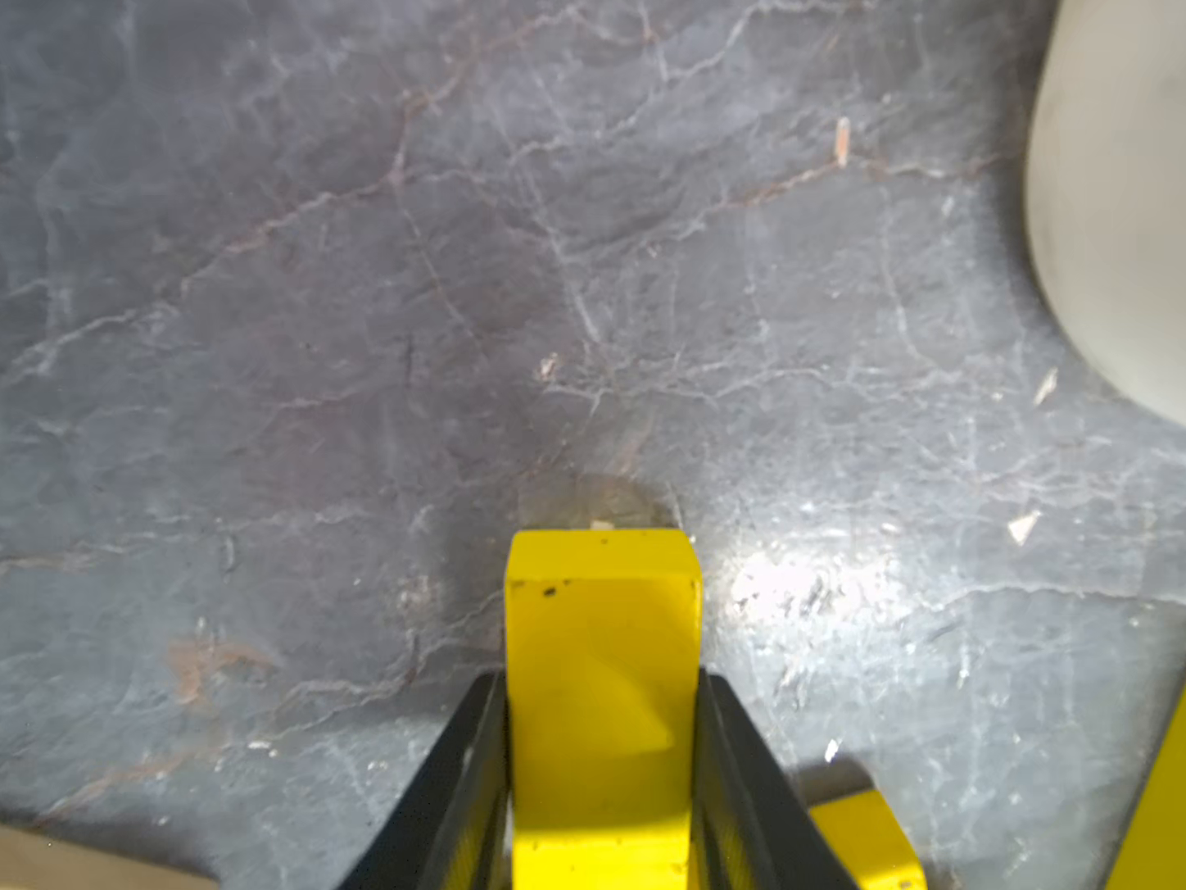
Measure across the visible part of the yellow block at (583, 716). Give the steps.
True size ≈ 2.9 cm
Endpoints: (509, 716), (693, 716)
Size in the image = 693 − 509 = 184 px
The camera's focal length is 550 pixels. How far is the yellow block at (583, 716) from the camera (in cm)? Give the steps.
Distance from the camera = focal length × true size ÷ size in the image = 550 × 2.9 ÷ 184 = 8.7 cm
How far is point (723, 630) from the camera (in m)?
0.101
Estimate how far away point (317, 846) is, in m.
0.106
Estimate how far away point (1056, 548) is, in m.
0.100
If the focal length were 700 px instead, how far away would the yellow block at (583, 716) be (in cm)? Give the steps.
Distance from the camera = focal length × true size ÷ size in the image = 700 × 2.9 ÷ 184 = 11.0 cm
